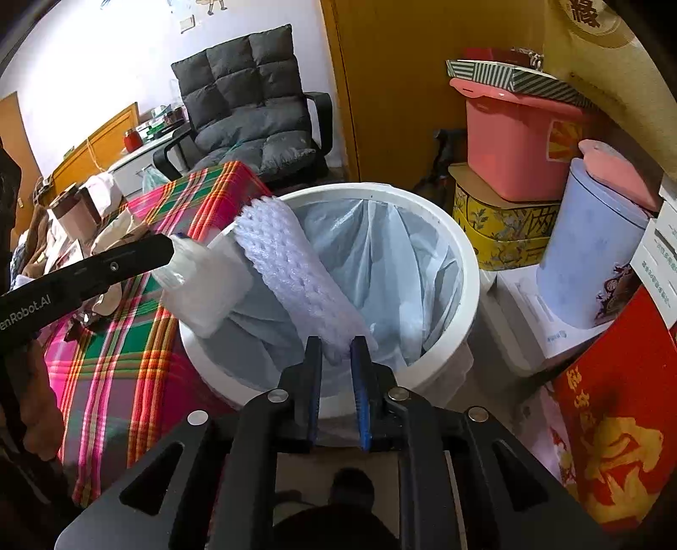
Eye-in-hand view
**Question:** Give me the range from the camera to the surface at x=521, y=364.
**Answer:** The z-distance from the camera to the surface at x=521, y=364 is 34.8 cm.

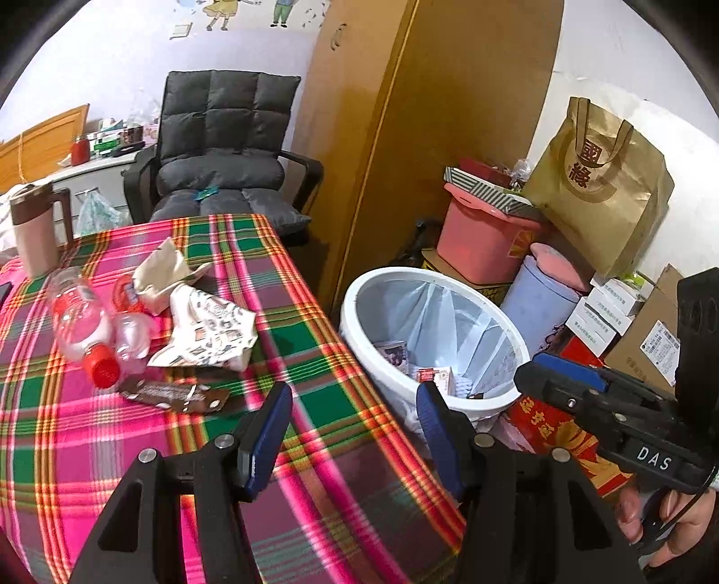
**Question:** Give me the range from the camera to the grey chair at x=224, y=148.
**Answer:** The z-distance from the camera to the grey chair at x=224, y=148 is 67.2 cm.

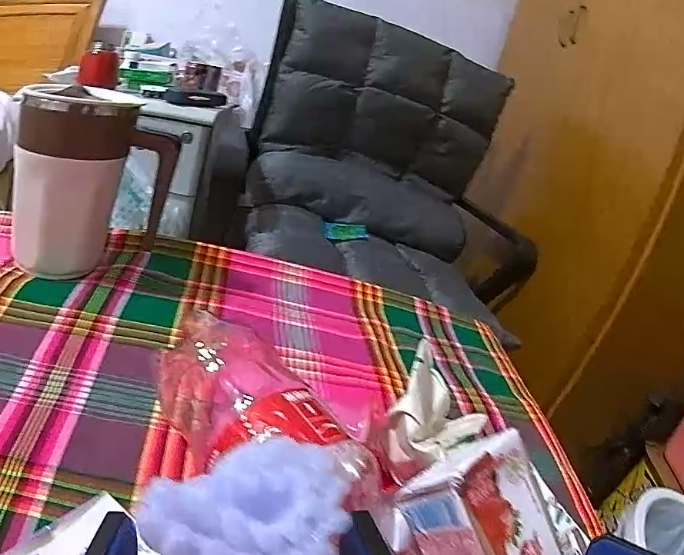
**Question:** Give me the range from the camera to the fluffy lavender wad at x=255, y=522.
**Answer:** The z-distance from the camera to the fluffy lavender wad at x=255, y=522 is 10.8 cm.

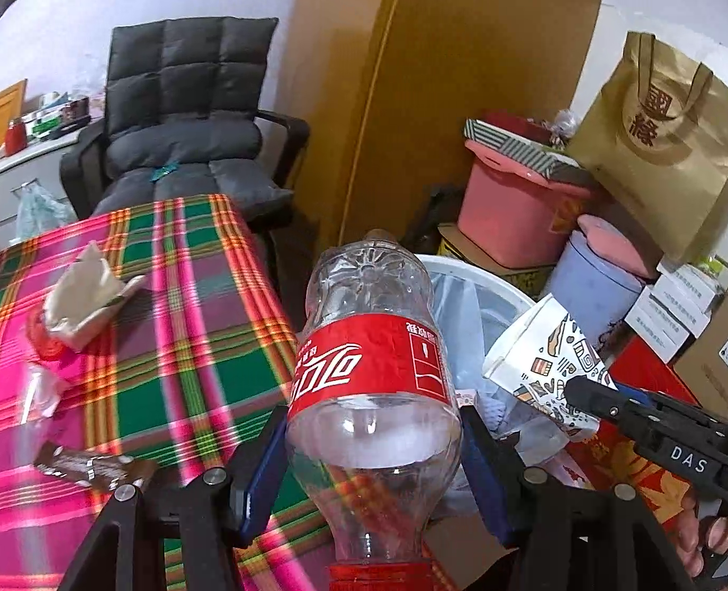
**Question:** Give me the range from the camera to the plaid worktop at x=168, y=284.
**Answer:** The z-distance from the camera to the plaid worktop at x=168, y=284 is 25.0 cm.

